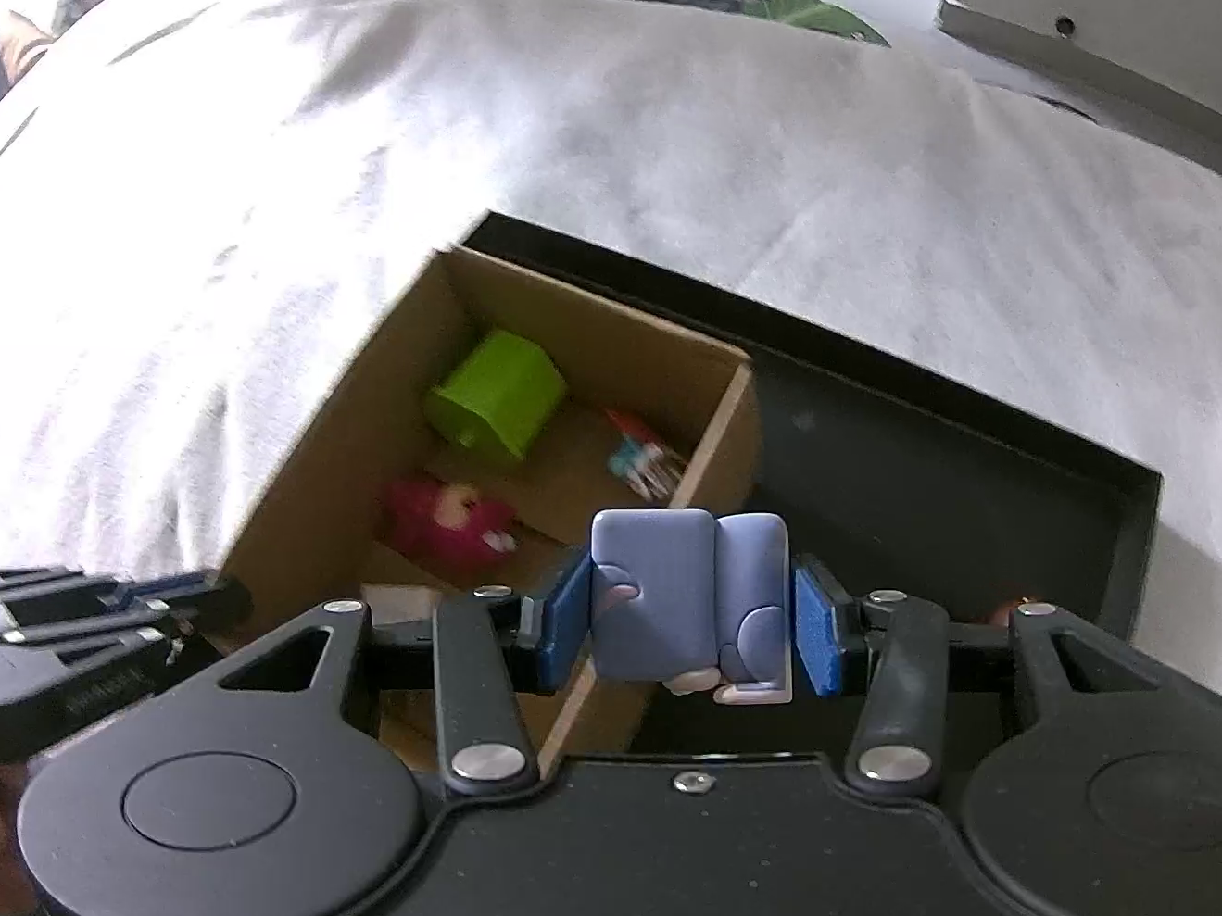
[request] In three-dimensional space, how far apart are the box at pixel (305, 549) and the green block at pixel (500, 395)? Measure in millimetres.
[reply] 114 mm
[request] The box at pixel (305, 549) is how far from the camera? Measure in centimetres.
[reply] 26.2 cm
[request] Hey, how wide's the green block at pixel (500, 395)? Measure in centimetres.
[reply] 4.8 cm
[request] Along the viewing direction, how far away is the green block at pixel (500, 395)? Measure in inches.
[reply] 11.8 in
